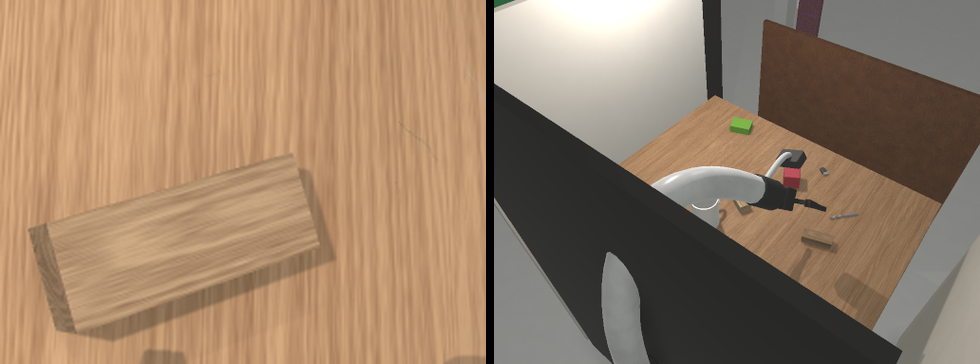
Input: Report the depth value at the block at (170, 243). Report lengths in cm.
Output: approximately 23.7 cm
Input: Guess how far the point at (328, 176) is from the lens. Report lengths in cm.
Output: approximately 28.8 cm
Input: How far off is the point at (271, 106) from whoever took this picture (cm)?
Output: approximately 28.2 cm
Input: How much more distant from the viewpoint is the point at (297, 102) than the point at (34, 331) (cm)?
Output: approximately 4.7 cm
